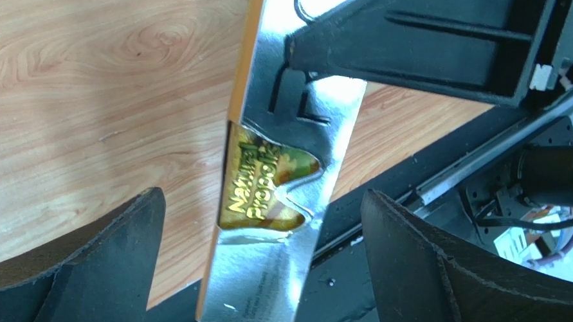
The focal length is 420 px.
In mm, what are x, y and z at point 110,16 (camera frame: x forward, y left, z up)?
(268, 117, 96)

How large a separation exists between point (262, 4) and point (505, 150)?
1.304ft

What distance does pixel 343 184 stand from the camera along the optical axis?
0.36 m

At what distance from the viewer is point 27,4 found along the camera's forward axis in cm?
24.5

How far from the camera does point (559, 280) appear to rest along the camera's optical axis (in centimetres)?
7.9

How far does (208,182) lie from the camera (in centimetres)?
30.1

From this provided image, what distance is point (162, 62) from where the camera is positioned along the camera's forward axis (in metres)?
0.28

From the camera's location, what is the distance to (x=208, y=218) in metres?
0.30

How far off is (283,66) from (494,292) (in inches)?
4.18

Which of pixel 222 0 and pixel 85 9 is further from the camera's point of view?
pixel 222 0

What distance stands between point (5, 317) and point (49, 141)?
22.6 cm

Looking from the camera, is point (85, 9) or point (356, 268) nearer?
point (85, 9)

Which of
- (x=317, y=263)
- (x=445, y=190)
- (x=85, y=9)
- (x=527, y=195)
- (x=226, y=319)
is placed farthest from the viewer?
(x=527, y=195)

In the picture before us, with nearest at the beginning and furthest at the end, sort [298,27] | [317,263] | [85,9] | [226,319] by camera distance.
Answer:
1. [298,27]
2. [226,319]
3. [85,9]
4. [317,263]

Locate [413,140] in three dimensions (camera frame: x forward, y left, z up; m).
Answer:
(0.399, -0.119, 0.020)

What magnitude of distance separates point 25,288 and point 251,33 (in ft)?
0.37

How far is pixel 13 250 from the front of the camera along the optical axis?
0.791 feet

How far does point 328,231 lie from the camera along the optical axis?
14.04 inches

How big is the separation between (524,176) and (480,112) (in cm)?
8.0

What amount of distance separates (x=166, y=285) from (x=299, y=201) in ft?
0.52

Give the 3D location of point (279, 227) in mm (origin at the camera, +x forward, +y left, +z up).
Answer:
(175, 3, -28)

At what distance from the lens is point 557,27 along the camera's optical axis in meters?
0.15

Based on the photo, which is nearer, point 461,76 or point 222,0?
point 461,76
